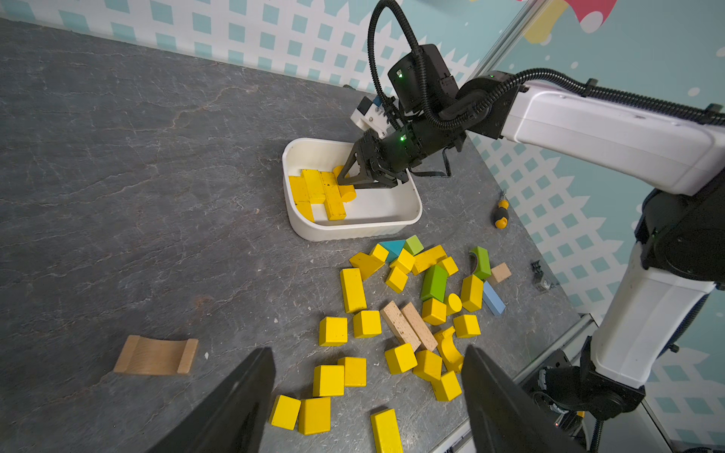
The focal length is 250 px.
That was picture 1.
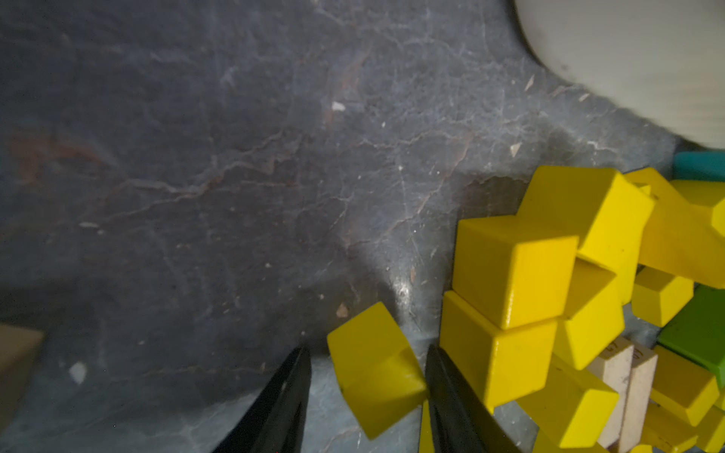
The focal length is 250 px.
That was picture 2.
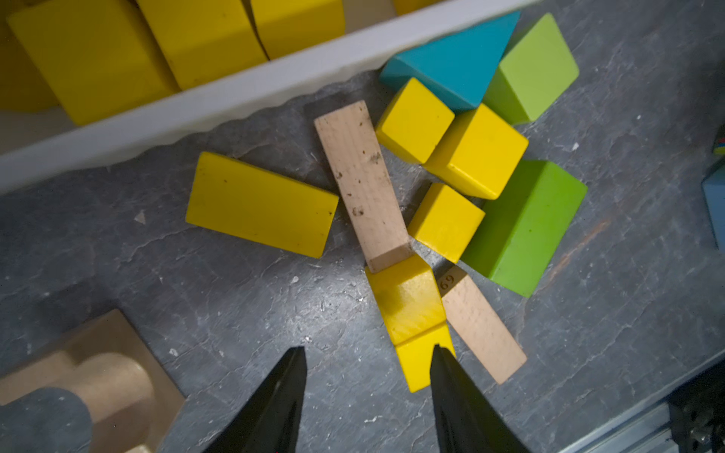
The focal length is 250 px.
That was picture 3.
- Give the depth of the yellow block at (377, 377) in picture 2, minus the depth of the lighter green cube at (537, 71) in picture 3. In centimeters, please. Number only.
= -2.9
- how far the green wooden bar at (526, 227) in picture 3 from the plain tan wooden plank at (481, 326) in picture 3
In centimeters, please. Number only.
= 6.1
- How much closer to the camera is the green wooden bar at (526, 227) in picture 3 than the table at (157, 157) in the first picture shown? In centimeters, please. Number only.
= 24.1
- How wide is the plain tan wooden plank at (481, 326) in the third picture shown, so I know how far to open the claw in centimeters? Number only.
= 2.5
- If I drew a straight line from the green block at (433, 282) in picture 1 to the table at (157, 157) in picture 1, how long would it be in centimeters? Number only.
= 46.8
